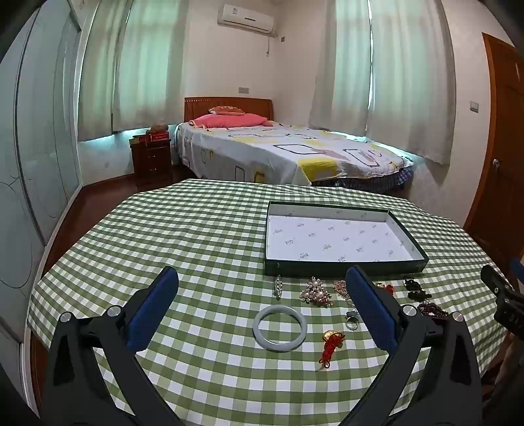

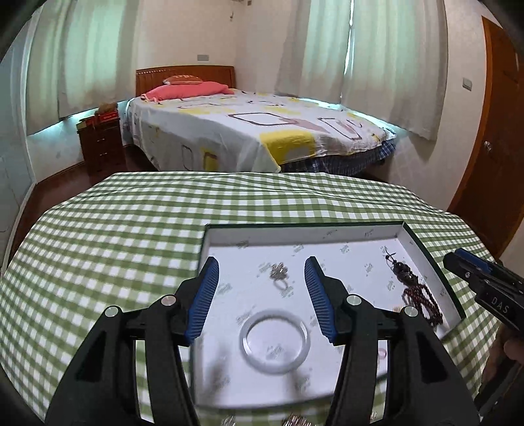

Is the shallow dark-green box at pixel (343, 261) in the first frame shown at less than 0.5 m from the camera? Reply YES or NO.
YES
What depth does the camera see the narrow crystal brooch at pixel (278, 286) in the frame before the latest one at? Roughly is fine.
0.29 m
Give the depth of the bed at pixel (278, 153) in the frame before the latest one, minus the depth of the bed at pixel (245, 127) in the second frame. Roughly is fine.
0.26 m
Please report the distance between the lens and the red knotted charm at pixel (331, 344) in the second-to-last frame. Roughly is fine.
0.20 m
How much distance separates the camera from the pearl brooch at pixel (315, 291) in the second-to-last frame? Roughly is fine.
0.27 m
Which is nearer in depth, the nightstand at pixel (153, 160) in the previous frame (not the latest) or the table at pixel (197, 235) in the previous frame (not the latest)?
The table
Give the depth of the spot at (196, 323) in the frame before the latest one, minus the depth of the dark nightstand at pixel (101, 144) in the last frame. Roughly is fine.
-1.16 m
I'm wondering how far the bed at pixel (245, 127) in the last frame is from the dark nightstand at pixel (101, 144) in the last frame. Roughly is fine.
1.73 m
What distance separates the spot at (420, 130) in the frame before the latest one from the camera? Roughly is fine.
1.23 m
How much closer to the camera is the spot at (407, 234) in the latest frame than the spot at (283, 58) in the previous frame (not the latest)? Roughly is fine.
2.08 m
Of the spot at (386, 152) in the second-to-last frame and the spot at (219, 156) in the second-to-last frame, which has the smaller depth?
The spot at (219, 156) in the second-to-last frame
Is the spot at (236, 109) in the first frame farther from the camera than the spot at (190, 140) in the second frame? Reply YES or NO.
YES
